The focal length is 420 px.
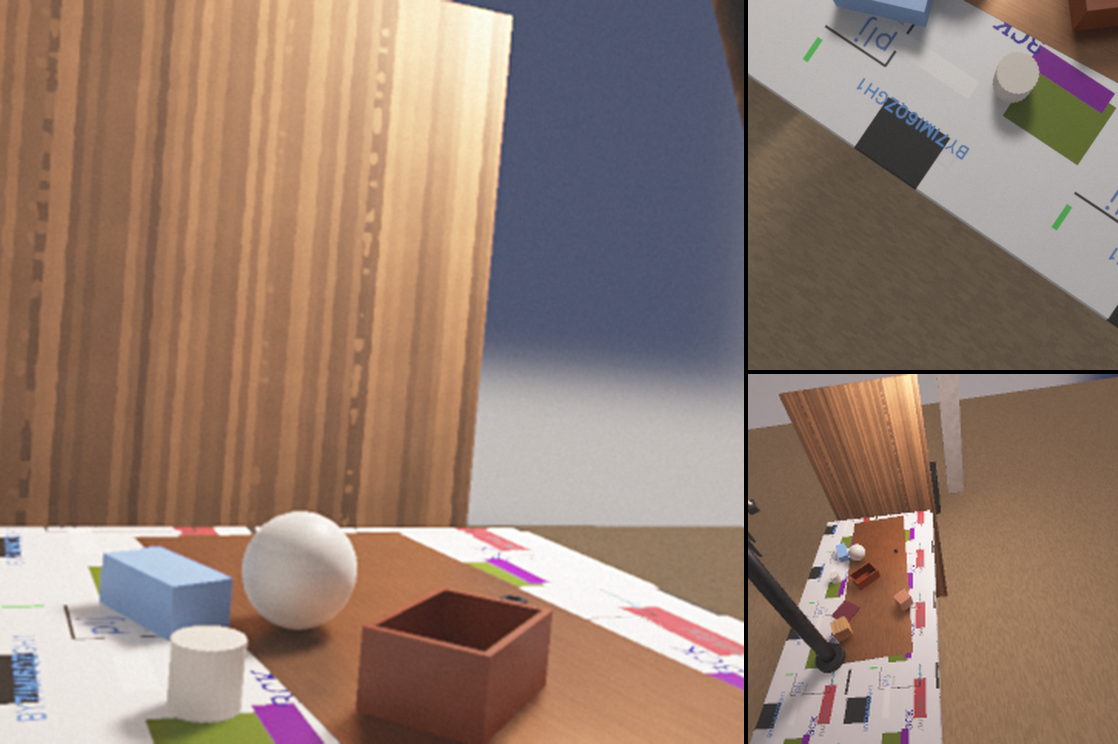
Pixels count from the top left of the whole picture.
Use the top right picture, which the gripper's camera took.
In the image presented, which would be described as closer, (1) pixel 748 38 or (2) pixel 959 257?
(1) pixel 748 38

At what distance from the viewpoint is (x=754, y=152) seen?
1265mm

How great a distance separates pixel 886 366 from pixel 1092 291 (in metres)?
1.017

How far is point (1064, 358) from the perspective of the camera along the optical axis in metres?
1.211

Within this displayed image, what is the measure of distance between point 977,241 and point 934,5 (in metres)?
0.931

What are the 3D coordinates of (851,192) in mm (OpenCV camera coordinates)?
(-243, 22, 1250)

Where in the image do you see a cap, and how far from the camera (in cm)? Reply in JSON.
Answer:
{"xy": [1015, 77], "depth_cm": 33.2}

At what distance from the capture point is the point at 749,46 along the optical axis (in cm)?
37.4

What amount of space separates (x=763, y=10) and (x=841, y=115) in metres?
0.118

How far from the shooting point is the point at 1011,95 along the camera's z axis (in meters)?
0.339

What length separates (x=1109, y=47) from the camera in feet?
1.183

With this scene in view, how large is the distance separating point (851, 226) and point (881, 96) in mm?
923

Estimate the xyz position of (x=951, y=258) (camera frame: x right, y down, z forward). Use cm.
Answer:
(5.4, 21.7, 123.2)

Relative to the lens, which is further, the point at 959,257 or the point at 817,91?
the point at 959,257

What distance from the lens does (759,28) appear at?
1.226 ft

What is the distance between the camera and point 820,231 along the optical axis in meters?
1.250

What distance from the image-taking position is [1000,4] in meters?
0.365
